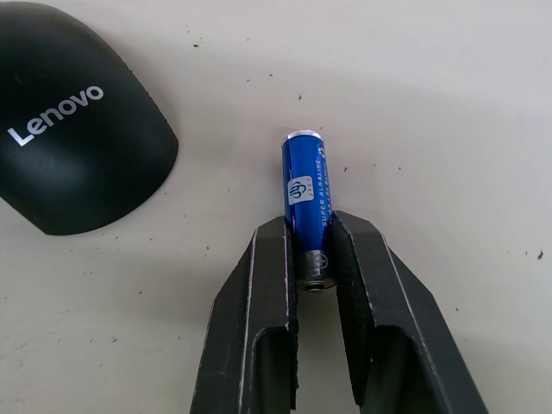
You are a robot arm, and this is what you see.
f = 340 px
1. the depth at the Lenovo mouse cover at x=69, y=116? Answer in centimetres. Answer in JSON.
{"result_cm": 9.9}
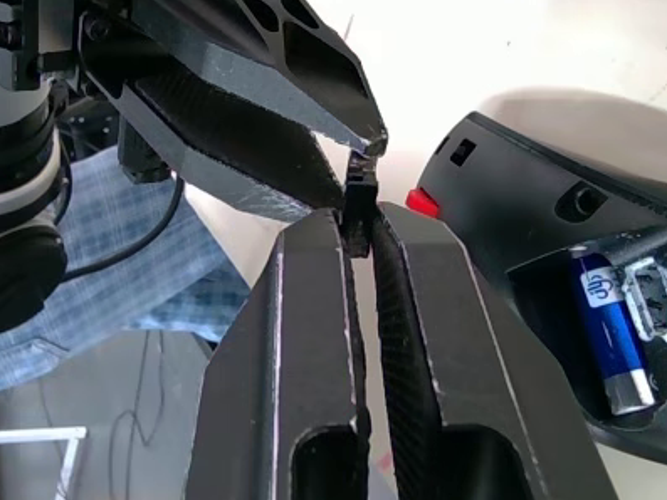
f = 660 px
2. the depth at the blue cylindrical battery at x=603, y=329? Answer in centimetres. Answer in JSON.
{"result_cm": 15.5}
